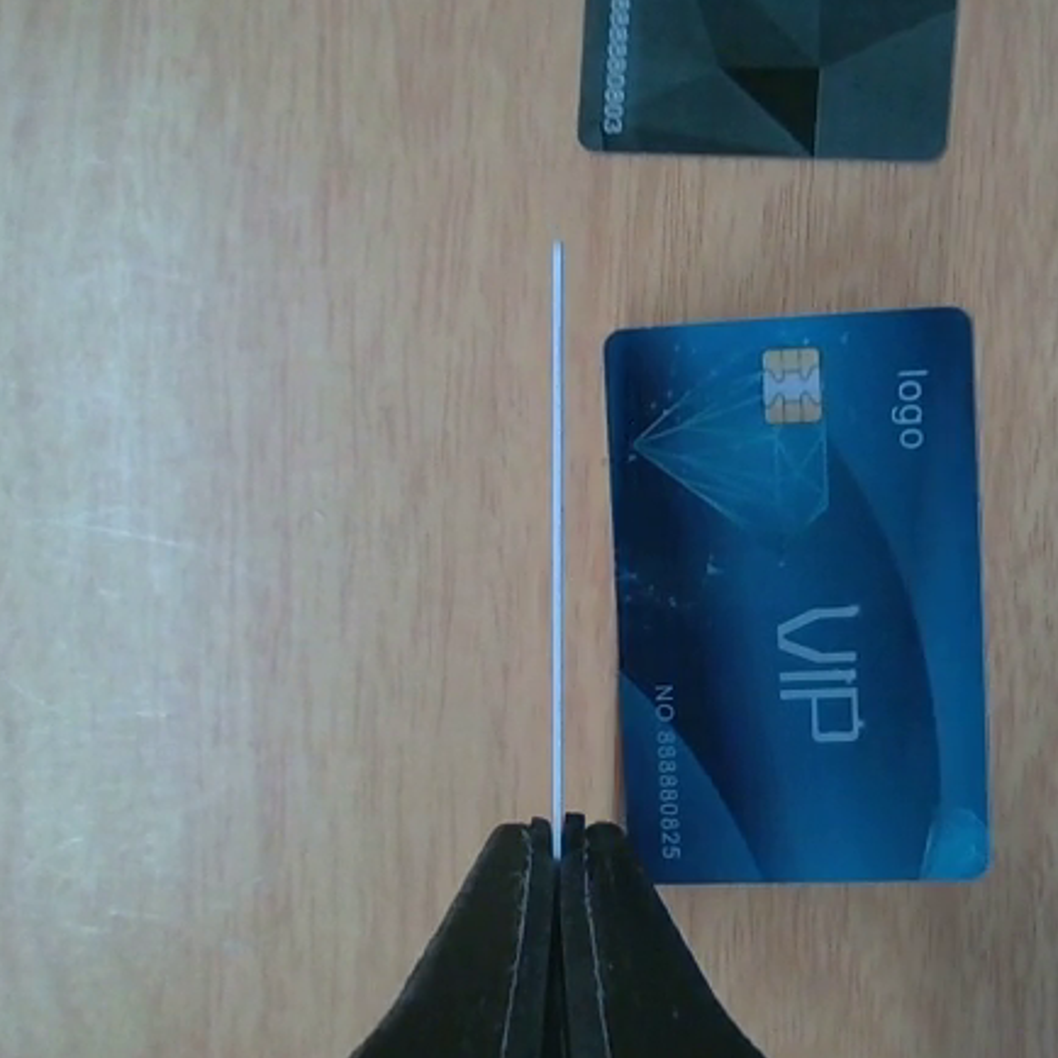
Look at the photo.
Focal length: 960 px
> How much distance separates the camera from the blue VIP card seen at x=791, y=454?
5.6 inches
> In this picture, how far from the camera is the black card seen at x=715, y=54?
5.5 inches
> Could a parallel gripper set to 1.6 inches close around the blue VIP card seen at x=791, y=454? Yes or no?
No
> Need the blue VIP card seen at x=791, y=454's length.
3.3 inches
> How far is the black card seen at x=715, y=54 located from the blue VIP card seen at x=791, y=454?
2.4 inches
